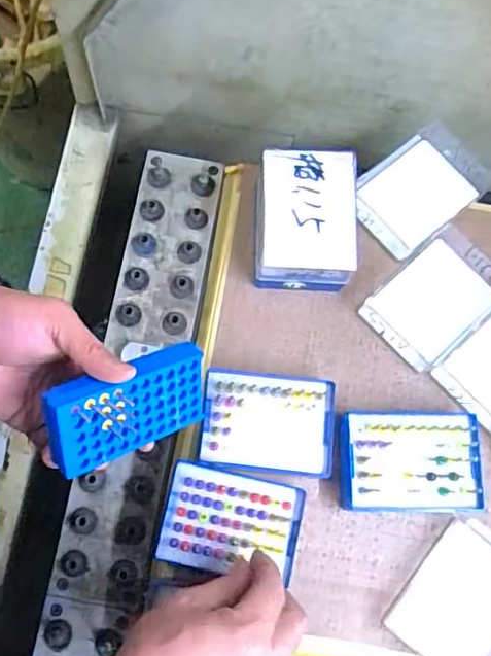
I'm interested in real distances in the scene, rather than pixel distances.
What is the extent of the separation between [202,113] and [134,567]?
1.547 feet

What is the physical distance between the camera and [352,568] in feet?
1.51

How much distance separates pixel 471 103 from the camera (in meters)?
0.58

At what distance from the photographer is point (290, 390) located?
46.9cm

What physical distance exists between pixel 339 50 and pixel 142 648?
508mm

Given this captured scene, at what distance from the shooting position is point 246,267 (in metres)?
0.52

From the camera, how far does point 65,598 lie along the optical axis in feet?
1.45

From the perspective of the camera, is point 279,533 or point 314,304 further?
point 314,304

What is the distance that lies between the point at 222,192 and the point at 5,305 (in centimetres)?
26.7

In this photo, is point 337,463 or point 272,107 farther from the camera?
point 272,107

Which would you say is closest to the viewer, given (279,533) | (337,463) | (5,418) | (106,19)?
(5,418)

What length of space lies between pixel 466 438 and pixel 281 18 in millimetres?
383

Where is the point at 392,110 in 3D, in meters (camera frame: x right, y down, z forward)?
(0.141, -0.209, 0.604)

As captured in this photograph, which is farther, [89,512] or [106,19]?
[106,19]

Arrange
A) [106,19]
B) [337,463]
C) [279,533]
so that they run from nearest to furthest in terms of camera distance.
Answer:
[279,533]
[337,463]
[106,19]

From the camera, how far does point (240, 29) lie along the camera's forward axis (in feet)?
1.77

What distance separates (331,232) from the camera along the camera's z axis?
49.0 cm

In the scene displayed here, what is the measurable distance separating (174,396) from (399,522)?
22.5cm

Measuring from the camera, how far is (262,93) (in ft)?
2.00

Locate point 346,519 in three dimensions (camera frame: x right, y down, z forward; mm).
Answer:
(82, 160, 471)

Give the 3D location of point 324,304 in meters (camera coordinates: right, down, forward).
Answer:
(0.068, -0.018, 0.524)

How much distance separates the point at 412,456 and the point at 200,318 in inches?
8.43

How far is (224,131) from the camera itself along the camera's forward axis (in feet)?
2.19
